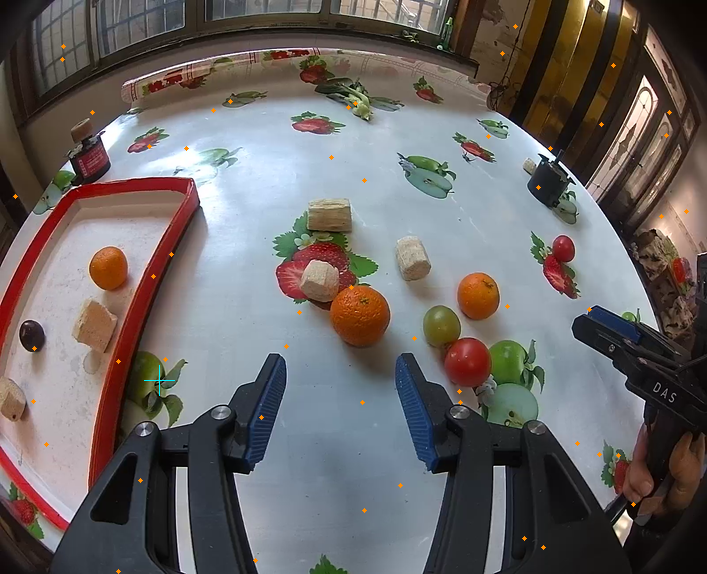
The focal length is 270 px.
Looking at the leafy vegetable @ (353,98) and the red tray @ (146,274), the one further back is the leafy vegetable.
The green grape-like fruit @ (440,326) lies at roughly 6.4 inches from the camera.
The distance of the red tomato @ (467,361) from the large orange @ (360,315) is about 2.8 inches.
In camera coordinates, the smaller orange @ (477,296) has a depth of 6.9 inches.
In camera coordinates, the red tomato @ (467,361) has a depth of 5.8 inches.
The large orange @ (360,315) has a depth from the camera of 5.9 inches.
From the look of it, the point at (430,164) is 12.2 inches from the camera.
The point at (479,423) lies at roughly 2.7 inches from the camera.
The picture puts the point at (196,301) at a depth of 6.8 inches.
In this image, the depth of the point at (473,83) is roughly 19.3 inches.
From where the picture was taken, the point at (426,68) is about 18.1 inches away.
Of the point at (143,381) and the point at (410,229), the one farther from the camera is the point at (410,229).
